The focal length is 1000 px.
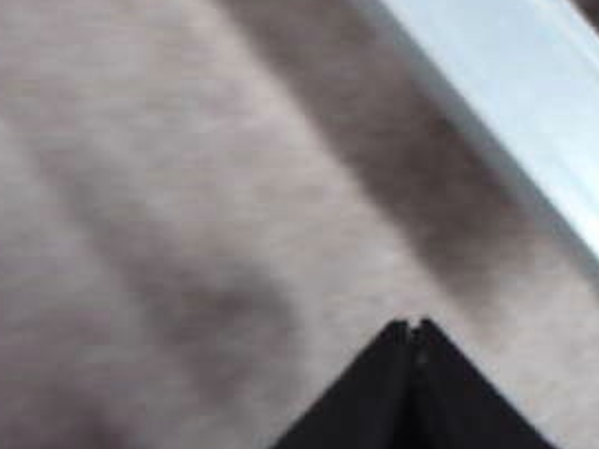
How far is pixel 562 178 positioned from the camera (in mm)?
139

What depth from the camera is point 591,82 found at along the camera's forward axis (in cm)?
14.7

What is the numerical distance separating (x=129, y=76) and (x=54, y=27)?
0.014 meters

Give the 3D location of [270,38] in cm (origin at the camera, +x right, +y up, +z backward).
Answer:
(-0.5, 3.5, -18.8)

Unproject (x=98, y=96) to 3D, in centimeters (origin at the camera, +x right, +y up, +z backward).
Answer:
(-3.3, 2.2, -17.1)

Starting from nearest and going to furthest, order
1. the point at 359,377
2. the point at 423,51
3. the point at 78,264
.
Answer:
the point at 359,377 < the point at 423,51 < the point at 78,264

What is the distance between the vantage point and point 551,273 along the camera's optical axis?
0.195 metres

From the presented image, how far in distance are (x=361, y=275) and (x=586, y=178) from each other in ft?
0.168

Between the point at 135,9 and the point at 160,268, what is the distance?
0.156 ft

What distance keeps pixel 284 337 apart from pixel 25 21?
6.8 cm

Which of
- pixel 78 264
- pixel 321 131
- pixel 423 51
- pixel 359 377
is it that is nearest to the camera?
pixel 359 377

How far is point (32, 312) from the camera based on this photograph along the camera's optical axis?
156 millimetres

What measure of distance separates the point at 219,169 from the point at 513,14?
0.058 meters

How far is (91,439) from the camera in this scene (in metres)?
0.153

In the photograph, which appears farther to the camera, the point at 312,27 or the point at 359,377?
the point at 312,27

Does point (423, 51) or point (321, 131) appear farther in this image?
point (321, 131)

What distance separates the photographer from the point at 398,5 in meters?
0.139

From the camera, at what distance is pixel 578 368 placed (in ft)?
0.621

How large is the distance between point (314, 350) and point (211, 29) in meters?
0.061

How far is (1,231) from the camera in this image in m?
0.158

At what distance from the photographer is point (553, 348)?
189mm

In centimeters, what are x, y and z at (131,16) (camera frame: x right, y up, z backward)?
(-2.9, 3.7, -17.8)
